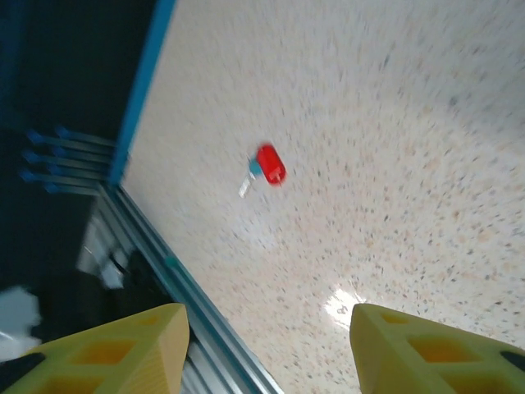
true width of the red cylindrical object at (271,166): 0.023 m
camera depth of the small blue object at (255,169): 0.342 m
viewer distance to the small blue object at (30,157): 0.558 m
